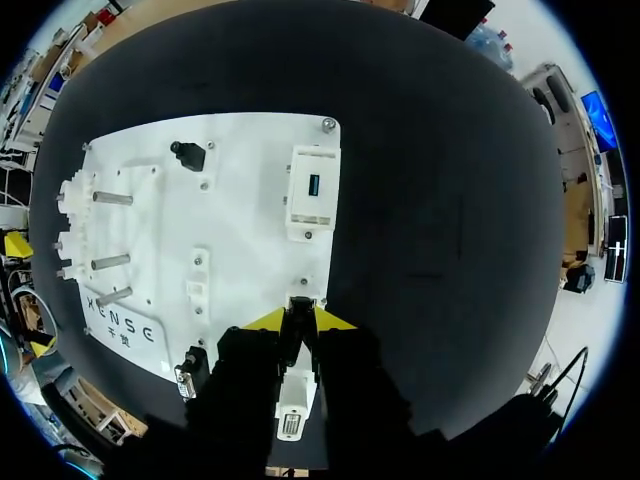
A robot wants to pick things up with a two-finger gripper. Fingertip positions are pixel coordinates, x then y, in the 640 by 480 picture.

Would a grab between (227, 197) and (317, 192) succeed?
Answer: No

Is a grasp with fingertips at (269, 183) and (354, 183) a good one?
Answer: Yes

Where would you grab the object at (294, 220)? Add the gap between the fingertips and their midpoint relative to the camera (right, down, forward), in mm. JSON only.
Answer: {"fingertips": [[272, 188], [351, 192]], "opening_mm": 52, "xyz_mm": [2, -29, 135]}

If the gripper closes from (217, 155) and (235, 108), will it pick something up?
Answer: No

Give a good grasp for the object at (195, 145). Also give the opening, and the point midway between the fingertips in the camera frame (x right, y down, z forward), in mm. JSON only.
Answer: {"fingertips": [[166, 162], [236, 159]], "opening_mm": 57, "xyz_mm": [-74, -49, 121]}

